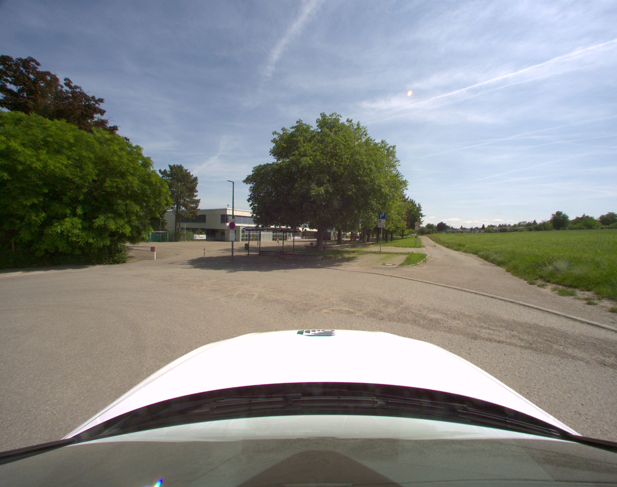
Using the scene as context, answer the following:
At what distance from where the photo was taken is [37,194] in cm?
1217

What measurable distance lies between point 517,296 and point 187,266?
16.3m

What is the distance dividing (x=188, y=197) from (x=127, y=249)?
3539 centimetres

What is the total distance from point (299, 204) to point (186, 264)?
9149mm

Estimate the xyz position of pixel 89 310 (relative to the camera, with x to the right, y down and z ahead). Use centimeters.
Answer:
(-535, 162, 553)

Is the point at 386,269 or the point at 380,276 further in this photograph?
the point at 386,269

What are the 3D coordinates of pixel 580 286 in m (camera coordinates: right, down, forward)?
(7.34, 1.20, 6.32)

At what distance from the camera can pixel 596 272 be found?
6.35 m

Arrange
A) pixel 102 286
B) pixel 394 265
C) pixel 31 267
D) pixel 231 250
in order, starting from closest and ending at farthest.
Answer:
pixel 102 286, pixel 394 265, pixel 31 267, pixel 231 250

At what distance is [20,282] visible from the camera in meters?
10.3

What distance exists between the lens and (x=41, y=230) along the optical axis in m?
13.9

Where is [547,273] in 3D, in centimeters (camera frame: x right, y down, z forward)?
(799, 105, 786)

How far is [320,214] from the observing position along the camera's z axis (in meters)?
15.9

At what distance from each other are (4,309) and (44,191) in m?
10.0

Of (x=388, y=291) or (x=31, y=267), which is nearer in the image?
(x=388, y=291)

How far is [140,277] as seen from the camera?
35.7ft

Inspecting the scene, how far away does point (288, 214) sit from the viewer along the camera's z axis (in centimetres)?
1500

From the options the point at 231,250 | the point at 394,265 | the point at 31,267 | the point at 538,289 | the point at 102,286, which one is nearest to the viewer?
the point at 538,289

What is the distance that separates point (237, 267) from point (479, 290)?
12.2 meters

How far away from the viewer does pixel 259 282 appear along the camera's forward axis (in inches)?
353

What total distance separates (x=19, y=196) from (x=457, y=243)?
40.9m

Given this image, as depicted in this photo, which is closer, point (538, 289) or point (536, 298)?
point (536, 298)

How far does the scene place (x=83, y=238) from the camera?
14.3 metres
